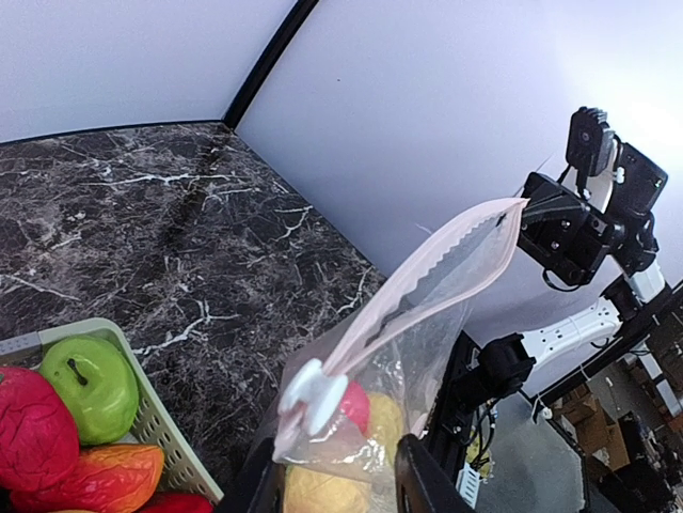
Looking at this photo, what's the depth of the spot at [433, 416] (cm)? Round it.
Its depth is about 52 cm.
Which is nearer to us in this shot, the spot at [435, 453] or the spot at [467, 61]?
It looks like the spot at [435, 453] is nearer.
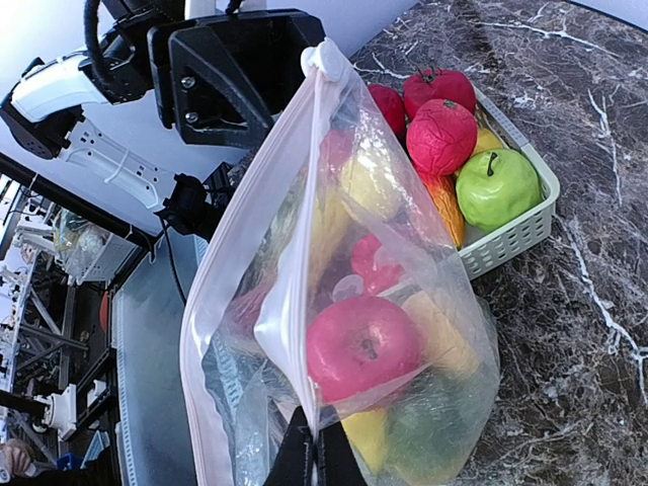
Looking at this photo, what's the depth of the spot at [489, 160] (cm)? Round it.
Its depth is about 26 cm.
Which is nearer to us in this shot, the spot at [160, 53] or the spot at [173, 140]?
It looks like the spot at [160, 53] is nearer.
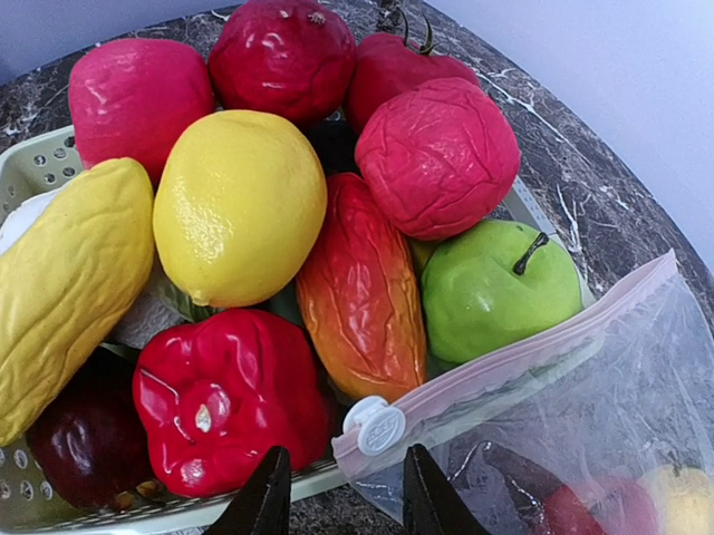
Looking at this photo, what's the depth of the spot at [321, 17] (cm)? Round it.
Its depth is about 14 cm.
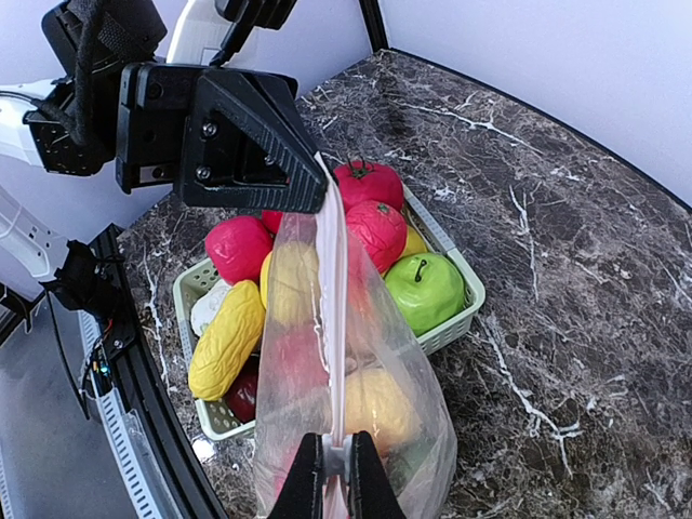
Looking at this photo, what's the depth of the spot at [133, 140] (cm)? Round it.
Its depth is about 15 cm.
